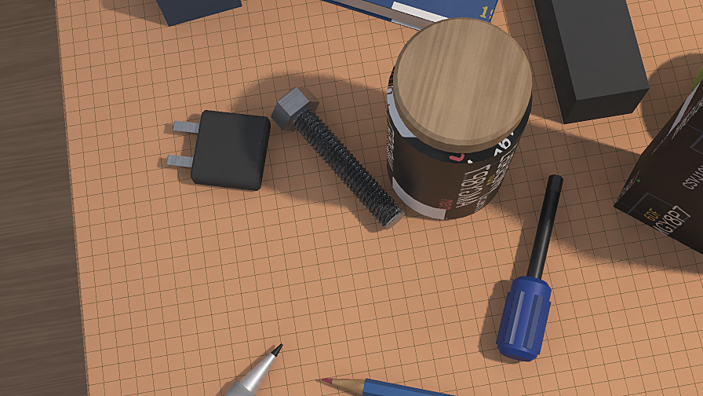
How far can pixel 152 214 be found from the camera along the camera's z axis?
55.7 cm

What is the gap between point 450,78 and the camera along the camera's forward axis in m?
0.434

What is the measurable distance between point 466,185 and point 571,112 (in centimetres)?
10.6

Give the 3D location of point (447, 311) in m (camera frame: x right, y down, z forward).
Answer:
(0.056, 0.066, 0.535)

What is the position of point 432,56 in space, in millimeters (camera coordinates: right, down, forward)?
(39, -67, 438)

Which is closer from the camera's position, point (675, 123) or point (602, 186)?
point (675, 123)

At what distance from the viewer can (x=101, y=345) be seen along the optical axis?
1.760 ft

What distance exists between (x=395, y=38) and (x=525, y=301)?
0.187m

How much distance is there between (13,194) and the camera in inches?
59.08

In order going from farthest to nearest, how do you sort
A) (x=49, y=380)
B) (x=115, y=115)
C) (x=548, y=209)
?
(x=49, y=380)
(x=115, y=115)
(x=548, y=209)

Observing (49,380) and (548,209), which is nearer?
(548,209)

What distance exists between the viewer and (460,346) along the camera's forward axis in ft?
1.735

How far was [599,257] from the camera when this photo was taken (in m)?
0.541

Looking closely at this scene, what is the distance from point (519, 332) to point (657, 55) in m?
0.202

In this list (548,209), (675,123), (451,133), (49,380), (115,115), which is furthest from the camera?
(49,380)

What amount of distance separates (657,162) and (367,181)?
6.42 inches

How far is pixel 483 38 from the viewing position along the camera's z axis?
1.442 ft

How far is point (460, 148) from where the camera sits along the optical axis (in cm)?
43.2

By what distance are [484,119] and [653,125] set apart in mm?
182

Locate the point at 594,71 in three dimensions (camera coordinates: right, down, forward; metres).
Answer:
(0.140, -0.073, 0.532)

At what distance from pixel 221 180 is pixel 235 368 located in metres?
0.110

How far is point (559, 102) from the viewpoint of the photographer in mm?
567
